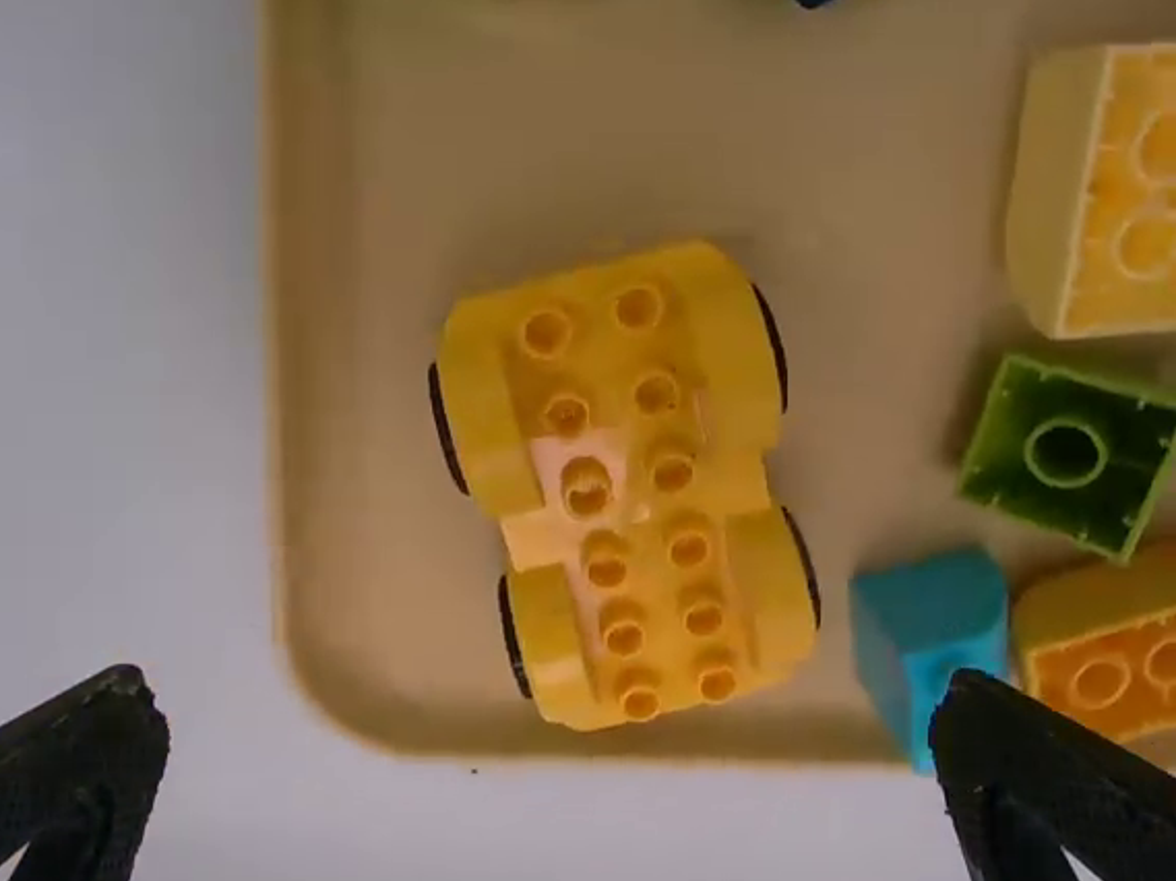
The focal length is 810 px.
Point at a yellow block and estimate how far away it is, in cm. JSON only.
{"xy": [1112, 197], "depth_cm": 14.0}
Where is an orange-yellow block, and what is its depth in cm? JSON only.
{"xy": [1108, 642], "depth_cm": 17.1}
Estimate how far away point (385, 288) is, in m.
0.161
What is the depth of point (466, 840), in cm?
21.1
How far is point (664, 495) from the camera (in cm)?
15.4
